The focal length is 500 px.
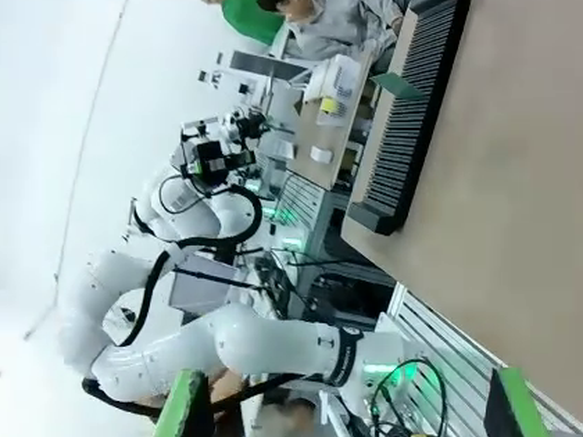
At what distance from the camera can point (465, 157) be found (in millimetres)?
703

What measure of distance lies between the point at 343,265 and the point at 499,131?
1.515 m

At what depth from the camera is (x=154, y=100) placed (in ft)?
17.238

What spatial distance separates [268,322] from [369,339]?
0.220 m

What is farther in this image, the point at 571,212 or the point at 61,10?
the point at 61,10

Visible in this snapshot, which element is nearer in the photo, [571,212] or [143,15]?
[571,212]

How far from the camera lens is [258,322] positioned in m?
0.936

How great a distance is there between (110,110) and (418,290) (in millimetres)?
5114

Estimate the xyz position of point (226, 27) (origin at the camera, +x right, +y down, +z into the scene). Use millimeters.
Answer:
(-734, -2103, 5212)

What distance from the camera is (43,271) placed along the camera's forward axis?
5.189 m

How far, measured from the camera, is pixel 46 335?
4.558 m

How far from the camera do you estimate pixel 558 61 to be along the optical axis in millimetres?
527

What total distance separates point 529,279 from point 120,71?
5.357 meters

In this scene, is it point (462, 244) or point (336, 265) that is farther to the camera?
point (336, 265)

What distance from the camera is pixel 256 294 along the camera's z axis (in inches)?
106.70

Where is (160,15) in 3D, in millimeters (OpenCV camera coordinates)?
(-1469, -2223, 5083)

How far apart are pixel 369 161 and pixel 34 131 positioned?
16.207ft

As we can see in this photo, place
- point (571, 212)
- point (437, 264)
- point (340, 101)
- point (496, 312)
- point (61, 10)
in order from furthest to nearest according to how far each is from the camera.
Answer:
point (61, 10) > point (340, 101) > point (437, 264) > point (496, 312) > point (571, 212)

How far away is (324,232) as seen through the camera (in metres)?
2.085

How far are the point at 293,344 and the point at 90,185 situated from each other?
494.2 cm

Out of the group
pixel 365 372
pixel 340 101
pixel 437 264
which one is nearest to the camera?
pixel 437 264

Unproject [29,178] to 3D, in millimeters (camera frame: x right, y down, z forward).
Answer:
(-2890, -459, 4995)

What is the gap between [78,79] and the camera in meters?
4.969
